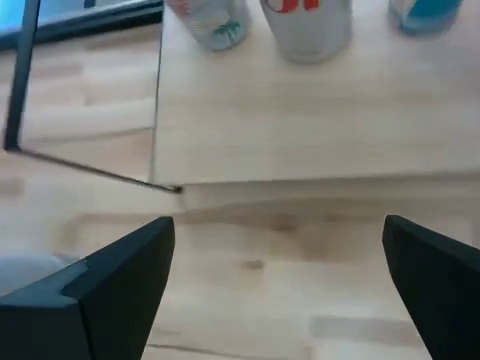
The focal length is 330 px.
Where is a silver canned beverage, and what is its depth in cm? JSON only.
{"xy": [310, 23], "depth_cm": 21.9}
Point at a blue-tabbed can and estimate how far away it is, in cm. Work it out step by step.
Position in the image: (426, 16)
Endpoints: (395, 17), (456, 17)
Span in pixels = 456 - 395 = 61 px
Actual span ~ 4.3 cm
Depth = focal length * actual span / span in pixels = 330 * 4.3 / 61 = 23.3 cm
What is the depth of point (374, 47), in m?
0.26
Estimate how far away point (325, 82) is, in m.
0.27
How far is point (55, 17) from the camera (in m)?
0.42
